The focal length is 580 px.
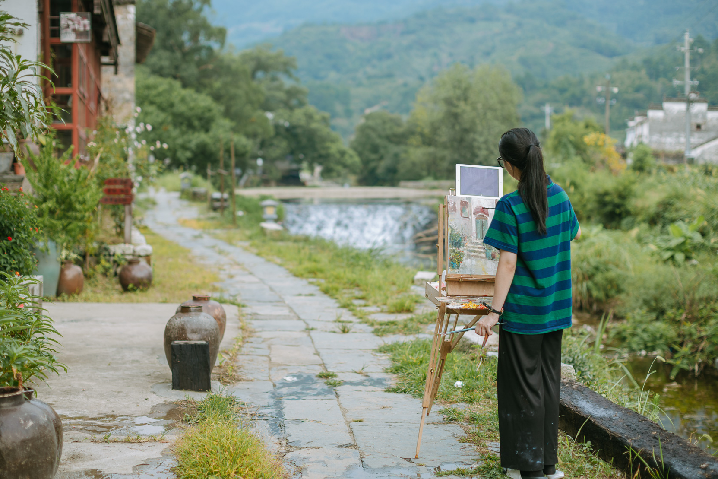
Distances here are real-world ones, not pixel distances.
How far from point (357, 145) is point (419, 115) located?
29.9ft

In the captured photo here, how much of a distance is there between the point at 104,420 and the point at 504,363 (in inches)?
95.8

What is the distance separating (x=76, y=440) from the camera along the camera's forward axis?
3268 mm

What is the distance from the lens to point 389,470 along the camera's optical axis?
3153 mm

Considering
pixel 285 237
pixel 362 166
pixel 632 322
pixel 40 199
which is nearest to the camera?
pixel 40 199

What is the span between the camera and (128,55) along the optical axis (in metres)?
17.7

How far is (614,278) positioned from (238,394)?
889cm

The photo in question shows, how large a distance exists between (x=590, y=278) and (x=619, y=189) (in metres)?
6.68

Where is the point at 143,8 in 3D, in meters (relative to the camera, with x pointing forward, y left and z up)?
(39.94, 14.73, 15.79)

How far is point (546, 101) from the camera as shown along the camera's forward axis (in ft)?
252

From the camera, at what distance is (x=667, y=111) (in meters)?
28.3

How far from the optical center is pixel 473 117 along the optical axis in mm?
42337

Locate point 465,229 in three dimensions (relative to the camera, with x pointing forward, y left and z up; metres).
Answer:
(3.46, -0.63, 0.06)

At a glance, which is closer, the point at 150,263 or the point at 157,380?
the point at 157,380

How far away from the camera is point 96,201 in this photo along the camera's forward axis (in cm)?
782

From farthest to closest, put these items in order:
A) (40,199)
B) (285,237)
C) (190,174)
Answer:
(190,174)
(285,237)
(40,199)

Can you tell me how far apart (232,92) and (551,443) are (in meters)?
42.4

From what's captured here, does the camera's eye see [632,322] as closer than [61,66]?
Yes

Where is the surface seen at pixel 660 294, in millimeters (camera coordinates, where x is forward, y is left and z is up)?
(8974, -4615, -838)

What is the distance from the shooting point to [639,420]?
3.45 metres

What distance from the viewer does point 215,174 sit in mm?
34755

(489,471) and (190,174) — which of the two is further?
(190,174)

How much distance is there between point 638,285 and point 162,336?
308 inches
